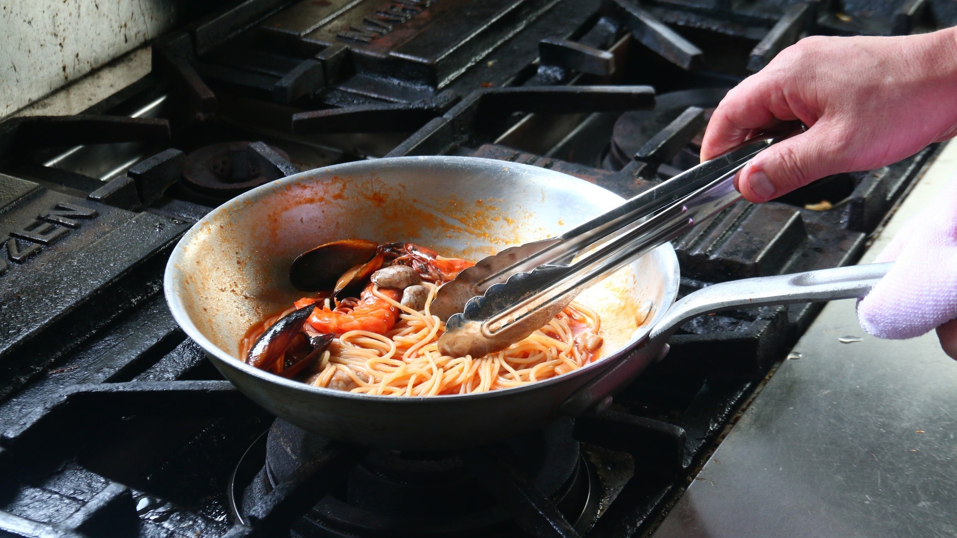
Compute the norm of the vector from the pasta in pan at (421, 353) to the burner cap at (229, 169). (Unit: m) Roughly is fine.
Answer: About 0.25 m
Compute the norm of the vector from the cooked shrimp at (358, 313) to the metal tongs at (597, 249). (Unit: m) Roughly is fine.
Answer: About 0.14 m
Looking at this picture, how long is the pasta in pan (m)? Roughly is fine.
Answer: About 0.19 m
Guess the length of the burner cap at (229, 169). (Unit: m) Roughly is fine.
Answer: About 0.07 m
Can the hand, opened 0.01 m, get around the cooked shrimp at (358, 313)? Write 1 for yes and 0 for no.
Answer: 0
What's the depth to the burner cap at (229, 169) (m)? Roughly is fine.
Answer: About 0.85 m
